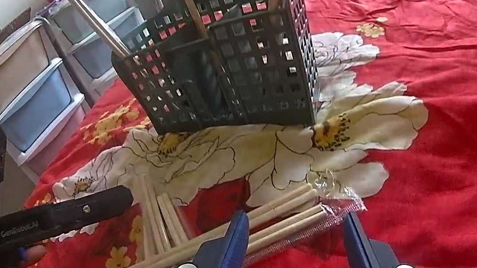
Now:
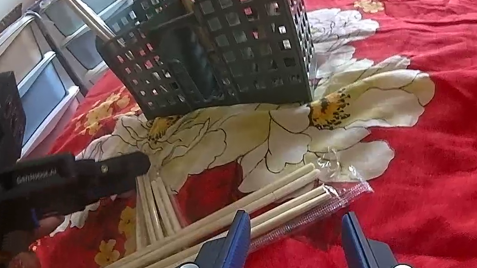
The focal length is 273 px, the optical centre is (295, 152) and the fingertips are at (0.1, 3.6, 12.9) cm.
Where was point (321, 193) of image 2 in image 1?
[319, 211]
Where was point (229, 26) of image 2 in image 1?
[241, 52]
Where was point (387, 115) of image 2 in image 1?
[383, 139]
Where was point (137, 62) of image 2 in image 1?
[150, 79]
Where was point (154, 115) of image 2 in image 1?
[165, 130]
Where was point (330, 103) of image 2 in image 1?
[332, 126]
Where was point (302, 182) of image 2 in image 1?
[302, 199]
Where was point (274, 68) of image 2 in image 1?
[281, 92]
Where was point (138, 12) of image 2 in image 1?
[152, 30]
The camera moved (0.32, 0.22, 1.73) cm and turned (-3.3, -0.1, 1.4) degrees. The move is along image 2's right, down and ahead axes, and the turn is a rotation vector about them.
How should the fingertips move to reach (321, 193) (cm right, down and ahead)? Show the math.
Match in image 1: (319, 211)
Lens distortion: small
With the camera's turn undone = (319, 211) rotated by (3.3, 0.1, -1.4) degrees = (320, 194)
Shift in x = 320 - 321 = -1 px, too small to triangulate
Depth ~ 15.4 cm
Right of the camera = (x - centre x) * depth / focal length = (321 - 295) * 15.4 / 273 = 1.5 cm
Down from the camera = (y - centre y) * depth / focal length = (193 - 152) * 15.4 / 273 = 2.3 cm
From the fingertips = (right, down, depth) - fingertips = (1.5, 2.3, 15.4) - (0.1, 3.6, 12.9) = (1.4, -1.3, 2.5) cm
Would the fingertips close on that exact spot? no
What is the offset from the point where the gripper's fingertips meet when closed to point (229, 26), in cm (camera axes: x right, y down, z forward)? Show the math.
Match in image 1: (241, 52)
Lens distortion: too large to triangulate
Depth ~ 16.7 cm
Right of the camera ~ -4.5 cm
Down from the camera ~ -8.6 cm
From the fingertips = (right, down, depth) - fingertips = (-4.5, -8.6, 16.7) - (0.1, 3.6, 12.9) = (-4.6, -12.2, 3.8) cm
Would the fingertips close on that exact spot? no
